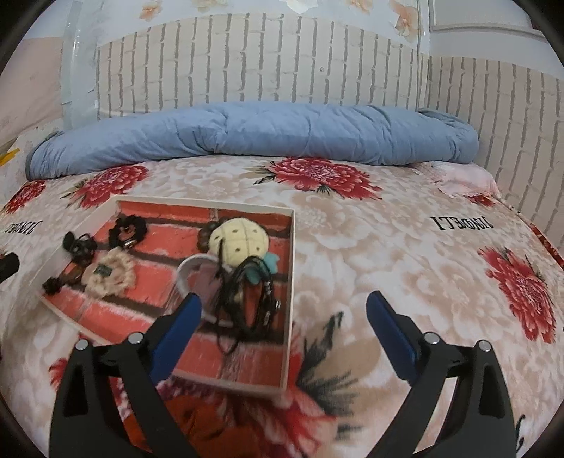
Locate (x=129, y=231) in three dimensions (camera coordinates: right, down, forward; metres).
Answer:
(-0.236, 0.001, 0.273)

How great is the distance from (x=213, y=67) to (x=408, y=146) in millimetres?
879

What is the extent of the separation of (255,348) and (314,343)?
55 millimetres

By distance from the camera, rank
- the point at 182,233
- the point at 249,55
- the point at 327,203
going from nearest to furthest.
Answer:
the point at 182,233 → the point at 327,203 → the point at 249,55

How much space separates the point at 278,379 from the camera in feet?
0.482

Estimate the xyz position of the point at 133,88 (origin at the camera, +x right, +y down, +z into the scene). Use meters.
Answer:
(-0.736, -0.707, 0.705)

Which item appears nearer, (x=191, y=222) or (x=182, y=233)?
(x=182, y=233)

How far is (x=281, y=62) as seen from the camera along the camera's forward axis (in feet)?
2.529

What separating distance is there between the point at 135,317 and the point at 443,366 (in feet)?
0.798

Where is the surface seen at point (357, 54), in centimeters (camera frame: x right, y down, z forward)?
(37.2, -87.4, 75.6)

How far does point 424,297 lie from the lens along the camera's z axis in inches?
8.43

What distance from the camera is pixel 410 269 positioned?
0.823ft

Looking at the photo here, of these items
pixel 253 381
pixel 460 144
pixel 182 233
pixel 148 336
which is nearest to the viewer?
pixel 148 336

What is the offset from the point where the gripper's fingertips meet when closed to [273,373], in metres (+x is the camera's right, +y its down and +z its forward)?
(-0.009, 0.080, 0.022)

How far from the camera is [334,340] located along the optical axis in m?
0.182

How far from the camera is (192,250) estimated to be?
262mm

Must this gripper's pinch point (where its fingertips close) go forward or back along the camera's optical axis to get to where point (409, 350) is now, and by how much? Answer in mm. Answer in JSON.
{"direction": "back", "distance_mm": 67}

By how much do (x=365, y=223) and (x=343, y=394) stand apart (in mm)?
249

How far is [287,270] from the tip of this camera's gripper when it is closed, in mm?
121

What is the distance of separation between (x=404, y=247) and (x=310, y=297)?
0.173m

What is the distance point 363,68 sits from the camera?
80.4 cm

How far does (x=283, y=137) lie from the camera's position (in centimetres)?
57.4

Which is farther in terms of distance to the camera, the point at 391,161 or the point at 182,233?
the point at 391,161

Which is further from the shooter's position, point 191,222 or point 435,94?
point 435,94

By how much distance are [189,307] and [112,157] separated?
2.289ft

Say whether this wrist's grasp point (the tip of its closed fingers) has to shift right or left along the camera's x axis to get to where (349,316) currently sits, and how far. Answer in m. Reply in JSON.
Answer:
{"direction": "right", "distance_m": 0.067}

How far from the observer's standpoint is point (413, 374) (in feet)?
0.182
